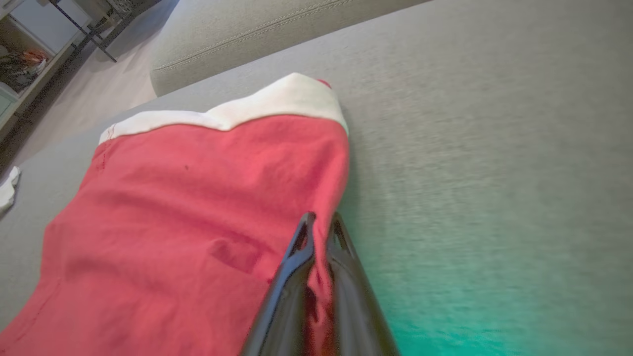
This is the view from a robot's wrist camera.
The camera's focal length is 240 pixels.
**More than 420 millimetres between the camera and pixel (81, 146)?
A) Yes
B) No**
B

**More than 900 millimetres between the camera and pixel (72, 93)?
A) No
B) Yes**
B

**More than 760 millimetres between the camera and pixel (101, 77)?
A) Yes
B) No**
A

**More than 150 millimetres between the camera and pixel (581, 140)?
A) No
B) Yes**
A

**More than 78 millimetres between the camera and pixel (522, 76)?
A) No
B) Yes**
B

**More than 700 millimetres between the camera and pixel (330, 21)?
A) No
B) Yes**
A

